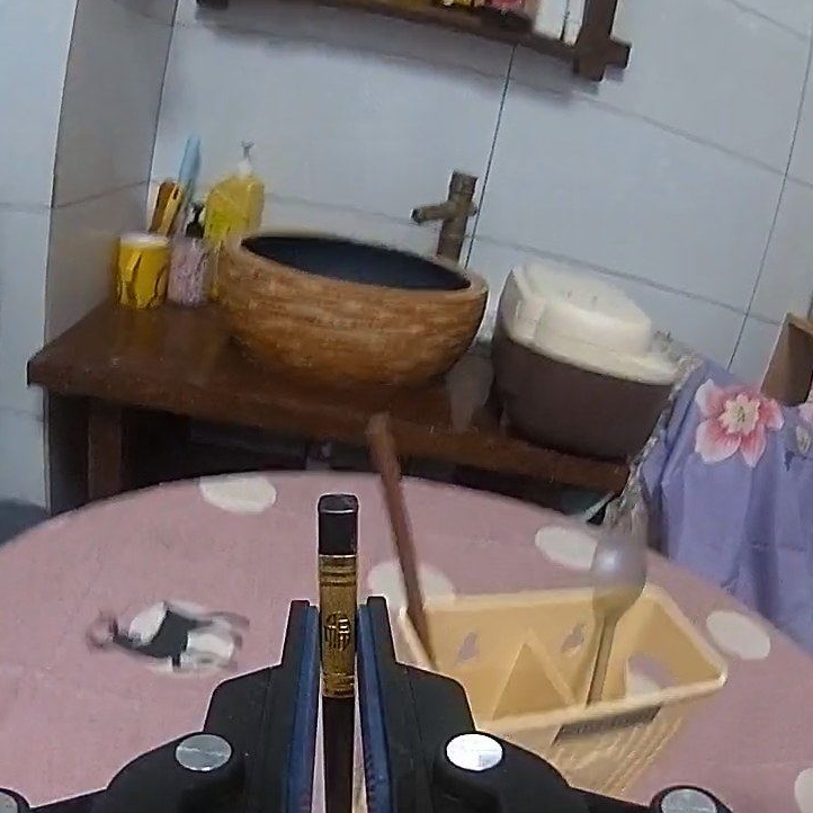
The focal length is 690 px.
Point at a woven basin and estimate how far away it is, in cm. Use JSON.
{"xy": [327, 310], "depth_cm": 83.0}
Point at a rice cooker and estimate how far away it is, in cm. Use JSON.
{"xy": [583, 372], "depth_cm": 77.8}
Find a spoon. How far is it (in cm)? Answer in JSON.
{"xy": [621, 554], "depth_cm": 31.4}
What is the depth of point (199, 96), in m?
1.112
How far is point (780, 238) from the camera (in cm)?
115.4
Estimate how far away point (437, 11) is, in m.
0.954
